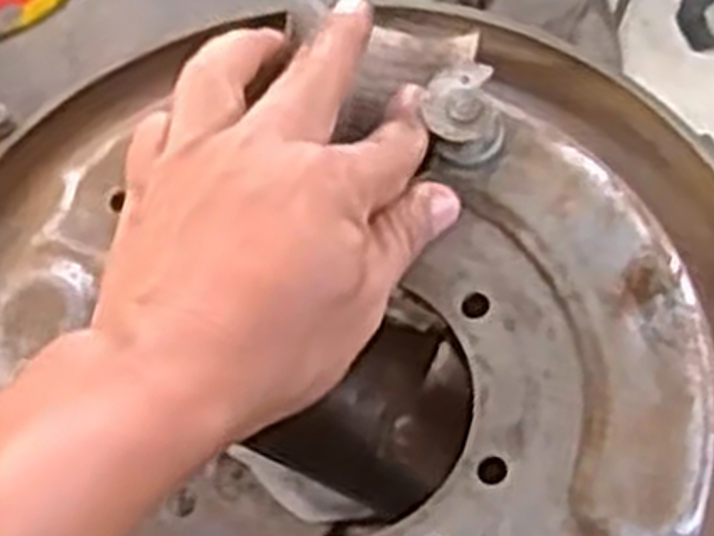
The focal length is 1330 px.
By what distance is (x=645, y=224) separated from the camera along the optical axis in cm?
44.3

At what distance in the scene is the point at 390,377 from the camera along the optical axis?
1.537 ft

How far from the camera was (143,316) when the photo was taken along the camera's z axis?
1.218 feet

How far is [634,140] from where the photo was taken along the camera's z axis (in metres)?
0.472

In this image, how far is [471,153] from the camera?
457 millimetres

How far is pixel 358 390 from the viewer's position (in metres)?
0.467

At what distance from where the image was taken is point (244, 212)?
38.8cm

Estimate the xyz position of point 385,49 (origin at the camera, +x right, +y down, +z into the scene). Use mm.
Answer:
(11, -76, 483)

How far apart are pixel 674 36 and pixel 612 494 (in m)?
0.531

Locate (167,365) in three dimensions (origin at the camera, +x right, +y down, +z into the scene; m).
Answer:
(-0.050, 0.026, 0.359)

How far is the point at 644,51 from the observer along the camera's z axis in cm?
87.4

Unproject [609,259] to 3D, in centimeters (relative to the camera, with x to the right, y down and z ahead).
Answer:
(8.4, -0.3, 43.9)

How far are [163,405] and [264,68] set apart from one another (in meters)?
0.144

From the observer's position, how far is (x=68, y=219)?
18.58 inches
